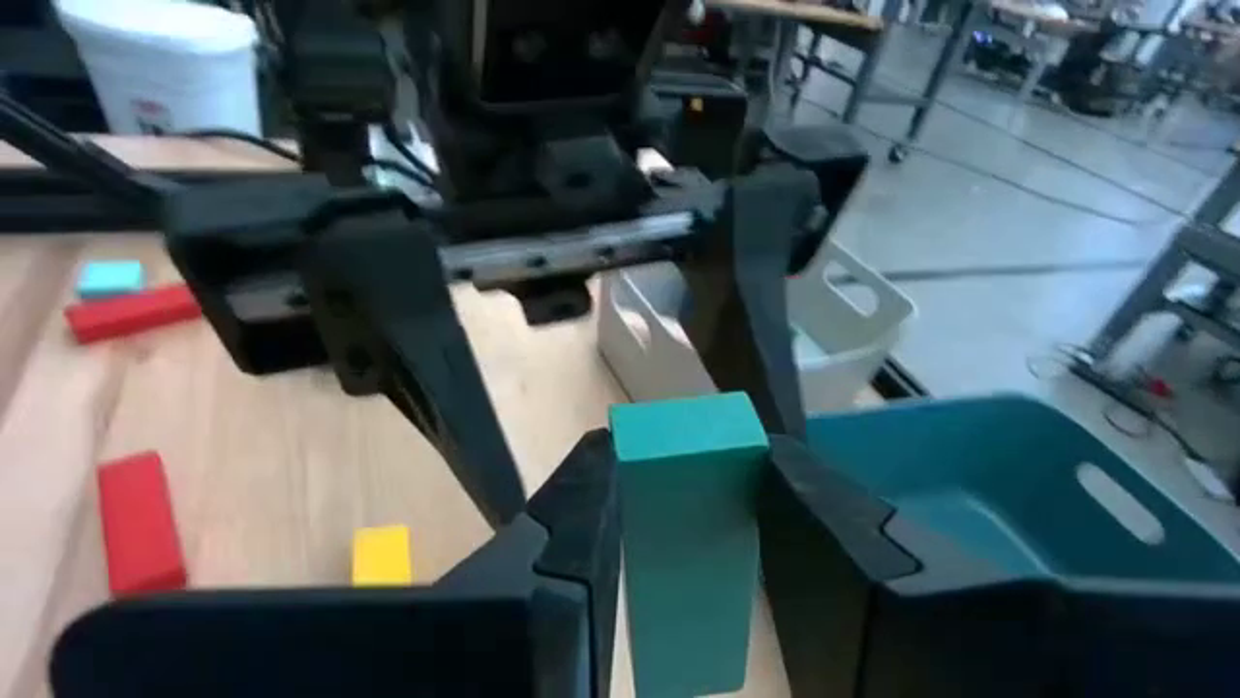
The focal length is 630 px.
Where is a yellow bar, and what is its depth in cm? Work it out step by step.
Pixel: (380, 543)
Edges: (353, 555), (409, 555)
Size in the image = 409 - 353 = 56 px
Physical size ≈ 2.5 cm
Depth = focal length * physical size / size in the image = 630 * 2.5 / 56 = 28.1 cm
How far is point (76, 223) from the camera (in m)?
0.450
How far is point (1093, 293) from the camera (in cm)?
287.3
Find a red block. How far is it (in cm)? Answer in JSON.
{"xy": [136, 505], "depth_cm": 28.2}
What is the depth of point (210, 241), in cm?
12.8
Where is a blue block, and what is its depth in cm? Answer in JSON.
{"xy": [109, 280], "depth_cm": 40.0}
